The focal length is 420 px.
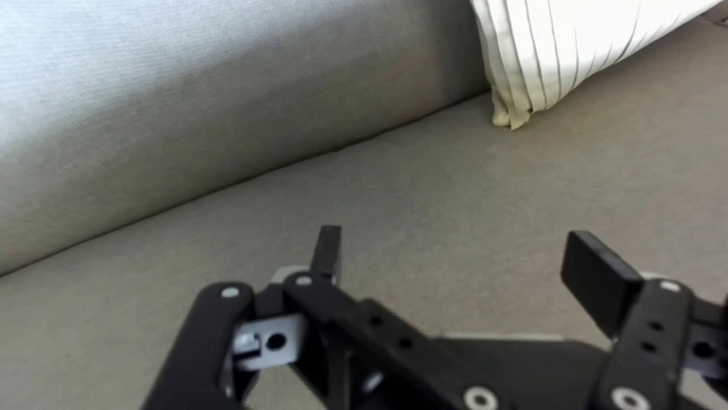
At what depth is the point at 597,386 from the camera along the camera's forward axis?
0.072 m

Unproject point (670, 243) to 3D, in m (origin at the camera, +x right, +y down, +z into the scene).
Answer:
(0.195, 0.024, 0.268)

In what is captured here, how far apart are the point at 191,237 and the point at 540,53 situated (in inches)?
12.51

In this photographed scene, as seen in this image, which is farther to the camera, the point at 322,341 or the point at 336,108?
the point at 336,108

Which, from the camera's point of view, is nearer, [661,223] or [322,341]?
[322,341]

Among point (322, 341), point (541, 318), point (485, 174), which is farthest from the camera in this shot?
point (485, 174)

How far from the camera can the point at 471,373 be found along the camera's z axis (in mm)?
74

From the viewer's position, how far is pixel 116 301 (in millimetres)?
339

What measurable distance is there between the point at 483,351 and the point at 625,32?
1.025ft

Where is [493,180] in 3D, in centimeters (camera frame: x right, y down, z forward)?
(10.0, -2.0, 33.0)

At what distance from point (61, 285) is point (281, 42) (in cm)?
28.8

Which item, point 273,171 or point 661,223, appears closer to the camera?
point 661,223

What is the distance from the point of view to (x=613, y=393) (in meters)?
0.070

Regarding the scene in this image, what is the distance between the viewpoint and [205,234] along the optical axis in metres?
0.364

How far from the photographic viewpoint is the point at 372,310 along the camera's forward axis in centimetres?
9.6

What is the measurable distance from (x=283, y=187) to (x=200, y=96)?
0.339 feet

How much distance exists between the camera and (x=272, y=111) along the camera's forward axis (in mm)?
377

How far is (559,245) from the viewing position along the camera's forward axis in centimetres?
28.1

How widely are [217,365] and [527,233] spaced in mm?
254

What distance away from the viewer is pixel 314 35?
345 mm

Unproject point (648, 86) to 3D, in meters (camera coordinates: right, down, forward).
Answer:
(0.245, -0.105, 0.365)

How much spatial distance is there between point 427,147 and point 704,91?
0.233 metres

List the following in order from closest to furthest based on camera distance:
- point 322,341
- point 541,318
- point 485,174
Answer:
1. point 322,341
2. point 541,318
3. point 485,174
